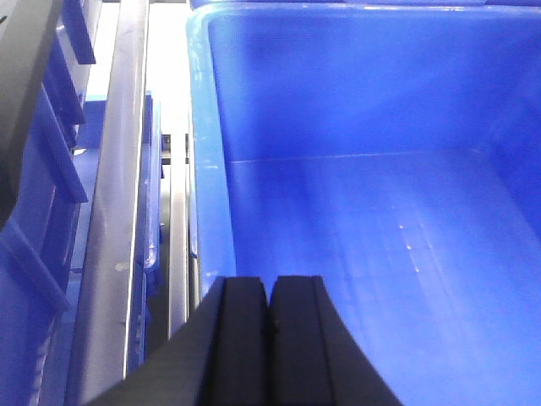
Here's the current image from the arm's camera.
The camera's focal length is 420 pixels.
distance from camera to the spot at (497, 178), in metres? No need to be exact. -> Around 0.44 metres.
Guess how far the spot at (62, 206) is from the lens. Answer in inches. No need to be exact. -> Estimated at 13 inches.
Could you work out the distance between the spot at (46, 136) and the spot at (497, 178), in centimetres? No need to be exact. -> Somewhere around 43 centimetres.
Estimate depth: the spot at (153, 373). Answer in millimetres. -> 76 millimetres from the camera.
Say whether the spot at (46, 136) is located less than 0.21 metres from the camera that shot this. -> no
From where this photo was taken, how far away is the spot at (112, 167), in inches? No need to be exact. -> It's 15 inches away.
